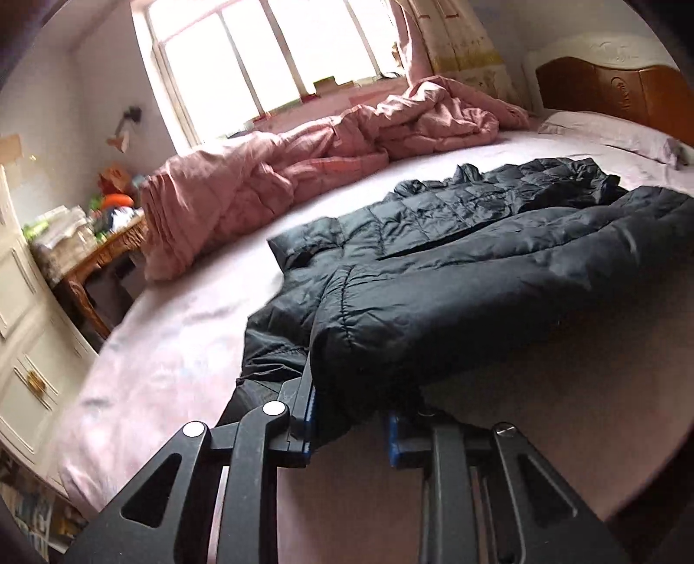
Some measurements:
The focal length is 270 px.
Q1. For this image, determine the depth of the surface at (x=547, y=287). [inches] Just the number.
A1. 3.5

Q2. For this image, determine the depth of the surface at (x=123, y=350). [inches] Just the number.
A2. 14.0

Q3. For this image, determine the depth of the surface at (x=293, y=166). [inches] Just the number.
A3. 26.4

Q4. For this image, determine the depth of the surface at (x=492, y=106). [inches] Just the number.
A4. 31.1

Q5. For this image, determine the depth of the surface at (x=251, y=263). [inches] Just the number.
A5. 17.6

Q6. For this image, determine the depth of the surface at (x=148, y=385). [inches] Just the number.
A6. 10.0

